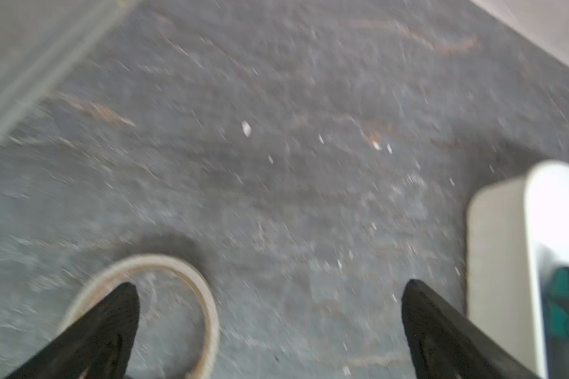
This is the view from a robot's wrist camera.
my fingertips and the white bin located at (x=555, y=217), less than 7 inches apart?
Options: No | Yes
No
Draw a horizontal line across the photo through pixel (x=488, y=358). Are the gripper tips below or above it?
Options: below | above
above
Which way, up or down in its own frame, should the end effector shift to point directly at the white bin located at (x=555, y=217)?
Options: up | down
down
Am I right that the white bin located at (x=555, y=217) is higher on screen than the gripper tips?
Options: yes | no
yes
